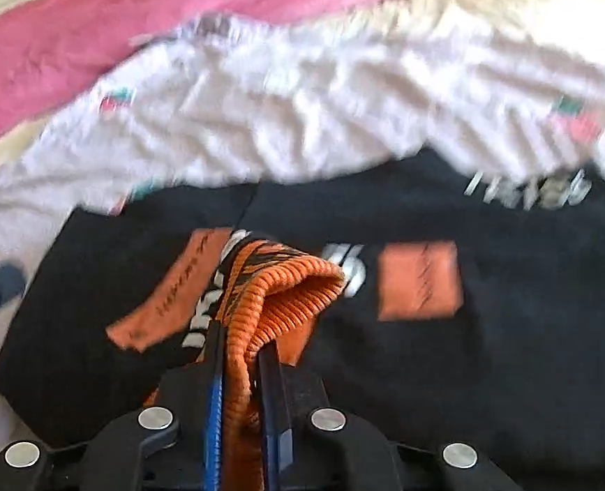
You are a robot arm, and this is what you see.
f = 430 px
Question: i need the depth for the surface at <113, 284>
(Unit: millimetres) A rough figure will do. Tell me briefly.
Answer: Around 223 mm.

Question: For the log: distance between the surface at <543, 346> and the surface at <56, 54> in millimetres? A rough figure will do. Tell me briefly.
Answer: Looks like 855 mm.

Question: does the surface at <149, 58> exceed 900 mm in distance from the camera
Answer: No

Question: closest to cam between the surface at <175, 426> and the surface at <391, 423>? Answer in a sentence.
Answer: The closer one is the surface at <175, 426>.

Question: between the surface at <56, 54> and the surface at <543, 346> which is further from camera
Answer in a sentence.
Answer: The surface at <56, 54>, it's more distant.

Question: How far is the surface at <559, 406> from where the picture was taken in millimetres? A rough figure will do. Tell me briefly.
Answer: 163 mm, roughly.

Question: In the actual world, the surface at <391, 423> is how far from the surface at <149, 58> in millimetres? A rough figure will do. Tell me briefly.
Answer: approx 657 mm

